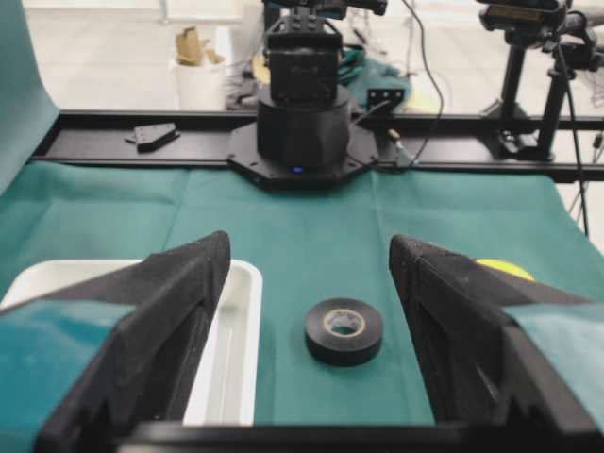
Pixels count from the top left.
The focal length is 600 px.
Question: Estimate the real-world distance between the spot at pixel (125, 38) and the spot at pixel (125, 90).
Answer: Roughly 1.173 m in a straight line.

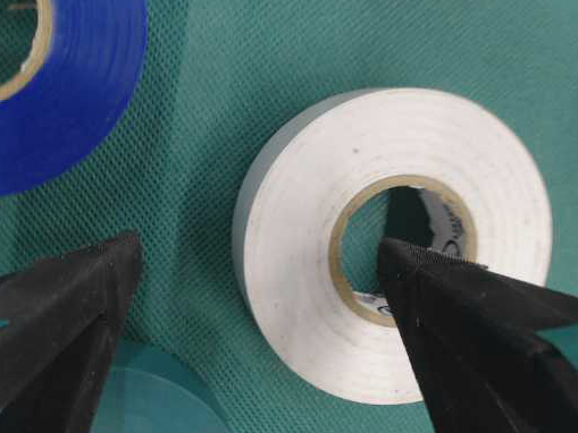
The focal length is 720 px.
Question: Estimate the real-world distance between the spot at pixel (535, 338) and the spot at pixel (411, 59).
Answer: Roughly 0.103 m in a straight line.

